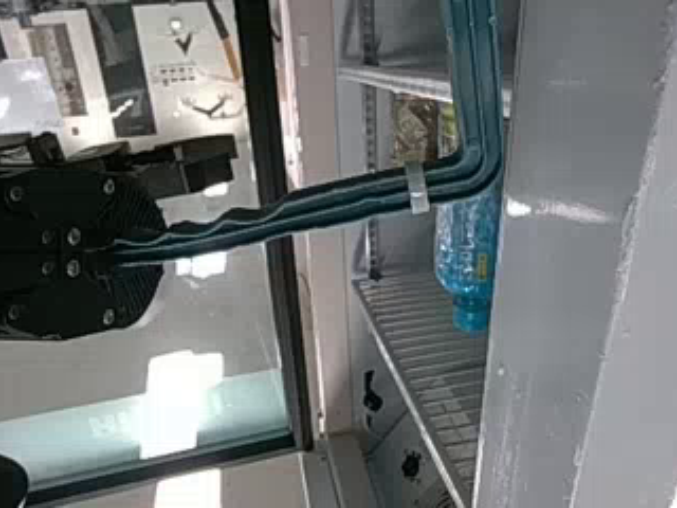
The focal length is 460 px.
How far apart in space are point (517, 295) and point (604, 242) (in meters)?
0.035

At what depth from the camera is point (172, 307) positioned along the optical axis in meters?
0.711

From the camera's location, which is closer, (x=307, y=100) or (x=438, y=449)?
(x=438, y=449)

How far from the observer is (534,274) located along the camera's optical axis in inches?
4.78

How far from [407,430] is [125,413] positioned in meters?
0.480

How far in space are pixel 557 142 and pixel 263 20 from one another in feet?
1.659

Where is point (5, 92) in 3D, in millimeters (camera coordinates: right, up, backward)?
(-428, 208, -557)

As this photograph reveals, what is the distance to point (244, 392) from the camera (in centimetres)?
79.5

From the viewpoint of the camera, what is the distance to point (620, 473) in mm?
124

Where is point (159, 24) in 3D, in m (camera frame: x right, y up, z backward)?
(-0.225, 0.289, -0.558)

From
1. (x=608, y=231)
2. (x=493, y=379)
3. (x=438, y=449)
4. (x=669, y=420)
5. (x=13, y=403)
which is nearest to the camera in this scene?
(x=608, y=231)

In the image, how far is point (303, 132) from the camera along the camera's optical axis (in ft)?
1.919

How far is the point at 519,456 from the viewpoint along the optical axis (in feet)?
0.473

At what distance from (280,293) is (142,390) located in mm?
314

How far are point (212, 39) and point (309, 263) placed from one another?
32.4 centimetres

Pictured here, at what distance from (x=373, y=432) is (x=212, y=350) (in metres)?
0.306

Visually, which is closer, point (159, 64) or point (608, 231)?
point (608, 231)

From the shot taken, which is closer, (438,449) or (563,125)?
(563,125)

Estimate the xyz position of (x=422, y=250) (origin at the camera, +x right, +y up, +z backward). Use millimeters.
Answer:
(122, 5, -686)

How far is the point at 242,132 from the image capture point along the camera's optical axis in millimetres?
604

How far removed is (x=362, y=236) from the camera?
2.146 ft

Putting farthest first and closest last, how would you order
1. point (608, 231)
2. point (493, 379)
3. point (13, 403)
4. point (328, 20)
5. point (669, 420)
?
point (13, 403) → point (328, 20) → point (493, 379) → point (669, 420) → point (608, 231)

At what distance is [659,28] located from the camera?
8.0cm
